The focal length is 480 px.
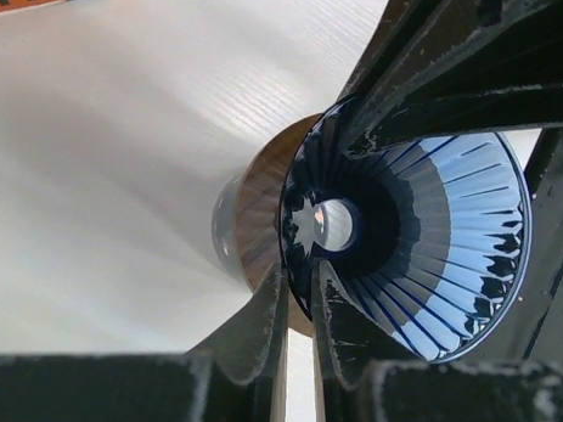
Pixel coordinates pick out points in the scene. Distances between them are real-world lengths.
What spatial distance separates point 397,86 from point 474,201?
0.078m

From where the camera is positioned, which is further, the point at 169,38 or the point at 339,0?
the point at 339,0

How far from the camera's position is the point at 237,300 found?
330 millimetres

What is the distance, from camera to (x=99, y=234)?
1.010ft

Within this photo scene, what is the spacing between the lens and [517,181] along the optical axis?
175 mm

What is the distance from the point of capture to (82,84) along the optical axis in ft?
1.016

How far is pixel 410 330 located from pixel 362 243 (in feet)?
0.178

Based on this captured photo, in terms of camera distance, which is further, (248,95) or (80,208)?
(248,95)

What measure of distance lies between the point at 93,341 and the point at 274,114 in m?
0.193

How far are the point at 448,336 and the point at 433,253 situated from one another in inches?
1.56

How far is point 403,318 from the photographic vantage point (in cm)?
19.4

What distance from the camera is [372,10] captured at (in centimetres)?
37.0

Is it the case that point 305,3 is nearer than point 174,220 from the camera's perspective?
No

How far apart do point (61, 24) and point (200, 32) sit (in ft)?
0.285

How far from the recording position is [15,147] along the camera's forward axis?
0.976 ft

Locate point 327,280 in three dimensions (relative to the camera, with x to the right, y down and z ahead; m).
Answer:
(0.012, 0.018, 0.124)

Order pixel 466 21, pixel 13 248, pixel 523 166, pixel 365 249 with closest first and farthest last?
pixel 466 21, pixel 365 249, pixel 13 248, pixel 523 166

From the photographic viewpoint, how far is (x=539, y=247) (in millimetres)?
401

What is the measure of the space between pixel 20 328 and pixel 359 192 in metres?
0.222

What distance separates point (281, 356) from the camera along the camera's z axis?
7.7cm

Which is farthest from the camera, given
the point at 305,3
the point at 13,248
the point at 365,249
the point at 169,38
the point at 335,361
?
the point at 305,3

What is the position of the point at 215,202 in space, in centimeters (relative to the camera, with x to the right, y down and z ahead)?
(-4.5, -0.6, 32.9)

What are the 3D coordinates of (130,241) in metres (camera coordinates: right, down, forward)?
(-0.097, 0.020, 0.313)
